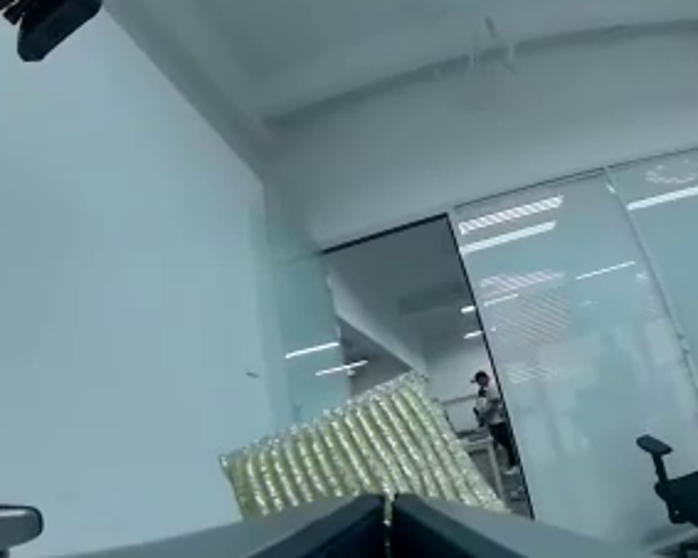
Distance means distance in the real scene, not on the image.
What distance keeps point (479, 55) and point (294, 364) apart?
2465 mm

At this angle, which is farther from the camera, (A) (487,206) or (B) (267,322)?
(A) (487,206)

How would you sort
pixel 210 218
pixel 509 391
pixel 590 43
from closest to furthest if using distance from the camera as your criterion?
pixel 210 218 < pixel 509 391 < pixel 590 43

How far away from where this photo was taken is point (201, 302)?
1271 millimetres

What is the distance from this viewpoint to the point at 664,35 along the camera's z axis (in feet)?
7.104

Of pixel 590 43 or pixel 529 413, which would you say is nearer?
pixel 529 413

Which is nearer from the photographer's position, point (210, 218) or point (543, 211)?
point (210, 218)

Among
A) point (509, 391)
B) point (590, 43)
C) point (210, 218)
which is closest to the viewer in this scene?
point (210, 218)

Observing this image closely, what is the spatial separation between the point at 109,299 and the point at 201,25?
1.930 meters

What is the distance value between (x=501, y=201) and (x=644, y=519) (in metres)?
2.073

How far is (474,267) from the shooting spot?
7.129ft

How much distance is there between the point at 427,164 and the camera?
2435mm

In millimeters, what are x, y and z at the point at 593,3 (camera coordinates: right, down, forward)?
(1640, -2004, 1994)

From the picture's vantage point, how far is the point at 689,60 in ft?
6.719

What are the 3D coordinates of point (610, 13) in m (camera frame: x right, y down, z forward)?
(1.809, -1.990, 2.022)

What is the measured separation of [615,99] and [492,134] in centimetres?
98.5

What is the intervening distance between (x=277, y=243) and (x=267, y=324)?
55.0cm

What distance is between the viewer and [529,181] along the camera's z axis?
2189 mm

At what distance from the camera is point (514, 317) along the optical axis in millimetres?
1996

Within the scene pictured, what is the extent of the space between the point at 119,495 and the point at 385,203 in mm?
2138

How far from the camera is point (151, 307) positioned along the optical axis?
1.037 m

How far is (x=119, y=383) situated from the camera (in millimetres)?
831

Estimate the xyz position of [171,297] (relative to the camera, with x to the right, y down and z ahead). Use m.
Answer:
(-0.557, 0.051, 1.129)
